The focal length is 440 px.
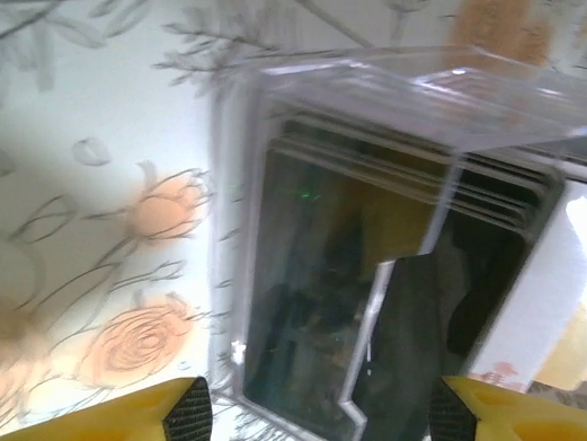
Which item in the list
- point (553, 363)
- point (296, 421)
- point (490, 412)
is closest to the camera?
point (490, 412)

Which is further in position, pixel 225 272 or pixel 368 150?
pixel 225 272

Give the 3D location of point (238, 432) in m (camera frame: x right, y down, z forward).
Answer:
(-0.022, 0.083, 0.170)

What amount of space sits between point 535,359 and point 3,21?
0.472ft

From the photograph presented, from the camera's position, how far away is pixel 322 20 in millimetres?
99

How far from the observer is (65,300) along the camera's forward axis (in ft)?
0.301

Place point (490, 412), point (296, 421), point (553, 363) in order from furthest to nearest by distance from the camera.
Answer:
point (553, 363), point (296, 421), point (490, 412)

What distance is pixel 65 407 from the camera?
10.6 cm

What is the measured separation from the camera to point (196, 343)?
126mm

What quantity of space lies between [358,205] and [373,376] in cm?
4.4

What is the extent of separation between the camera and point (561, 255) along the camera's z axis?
4.13 inches

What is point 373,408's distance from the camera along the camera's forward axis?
4.16 inches

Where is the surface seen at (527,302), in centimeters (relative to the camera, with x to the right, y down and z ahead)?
(6.3, 2.2, 11.3)

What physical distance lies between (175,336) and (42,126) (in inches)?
2.60

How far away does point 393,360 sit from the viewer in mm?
98

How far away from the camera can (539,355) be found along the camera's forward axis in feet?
0.402

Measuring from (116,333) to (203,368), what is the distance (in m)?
0.037

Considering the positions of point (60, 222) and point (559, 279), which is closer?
point (60, 222)

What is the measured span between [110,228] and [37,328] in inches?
1.01

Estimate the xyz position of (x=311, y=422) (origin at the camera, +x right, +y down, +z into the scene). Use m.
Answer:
(0.005, 0.054, 0.115)

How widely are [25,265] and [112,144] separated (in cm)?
2.8

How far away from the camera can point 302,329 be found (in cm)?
10.3

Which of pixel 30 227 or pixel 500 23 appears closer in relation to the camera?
pixel 30 227
